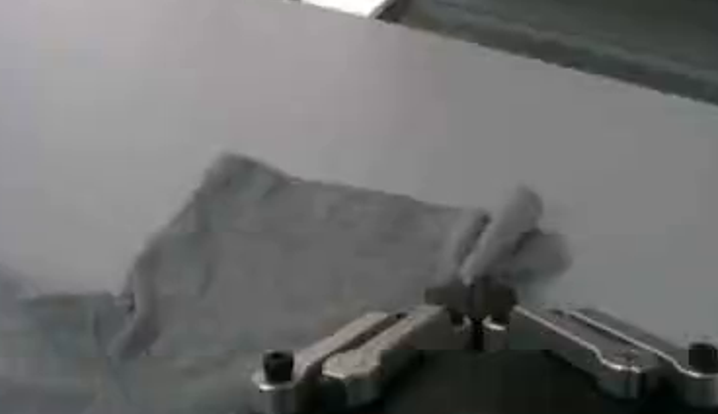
pale grey table position in the image ... <57, 61>
pixel <500, 116> depth ... 31.7 cm
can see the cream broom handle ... No
